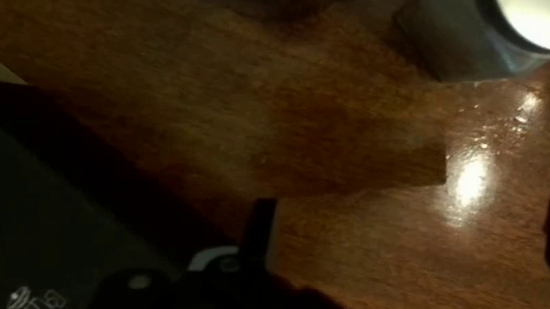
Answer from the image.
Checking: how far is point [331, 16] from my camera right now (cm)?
Roughly 22.9 centimeters from the viewpoint.
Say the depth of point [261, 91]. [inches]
It's 9.3 inches away.
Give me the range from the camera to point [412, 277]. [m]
Estimated at 0.241 meters.
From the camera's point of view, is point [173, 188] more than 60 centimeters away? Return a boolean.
false
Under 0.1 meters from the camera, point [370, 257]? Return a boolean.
false
